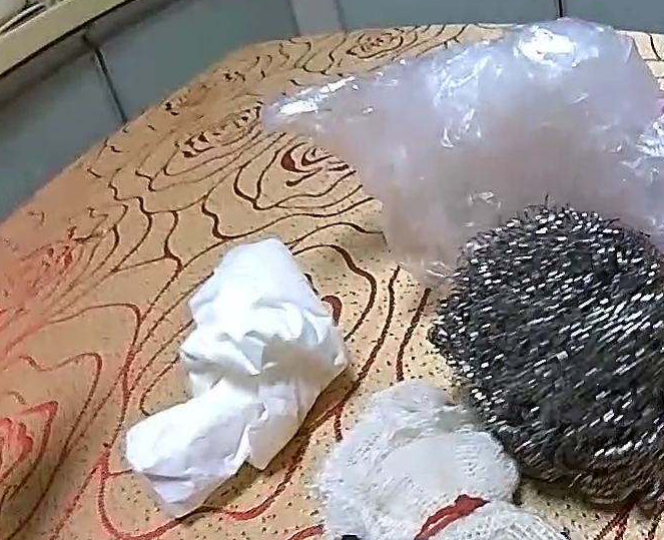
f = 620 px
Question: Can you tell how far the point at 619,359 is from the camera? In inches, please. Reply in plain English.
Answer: Relative to the camera, the point at 619,359 sits at a depth of 4.1 inches.

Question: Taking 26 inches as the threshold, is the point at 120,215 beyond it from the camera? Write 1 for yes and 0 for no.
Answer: 0

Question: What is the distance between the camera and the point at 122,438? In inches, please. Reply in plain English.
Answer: Relative to the camera, the point at 122,438 sits at a depth of 7.4 inches.

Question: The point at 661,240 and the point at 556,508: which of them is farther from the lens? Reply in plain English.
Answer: As for the point at 661,240 and the point at 556,508, the farther away is the point at 661,240.

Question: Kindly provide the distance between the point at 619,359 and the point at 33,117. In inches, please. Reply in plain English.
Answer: The real-world distance between the point at 619,359 and the point at 33,117 is approximately 25.6 inches.

